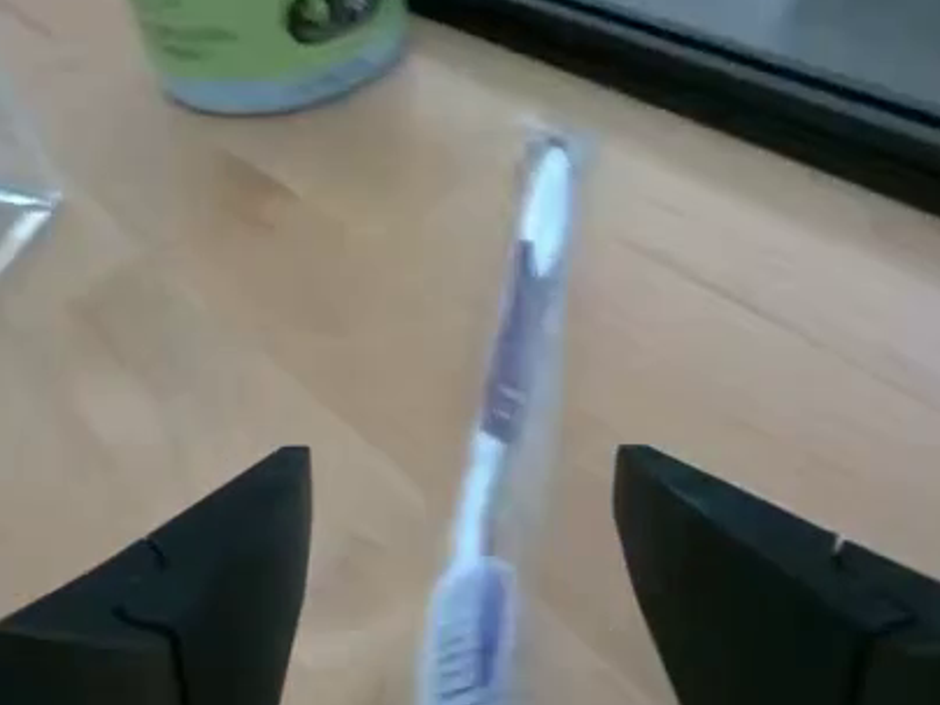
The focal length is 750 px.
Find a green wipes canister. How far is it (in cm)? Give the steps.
Location: (271, 5)
Endpoints: (138, 18), (403, 18)
Span in pixels = 403 − 138 = 265 px
True span ≈ 9.6 cm
Distance = focal length × true span / span in pixels = 750 × 9.6 / 265 = 27.2 cm
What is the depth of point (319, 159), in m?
0.257
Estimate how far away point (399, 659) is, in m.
0.141
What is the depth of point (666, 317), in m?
0.189
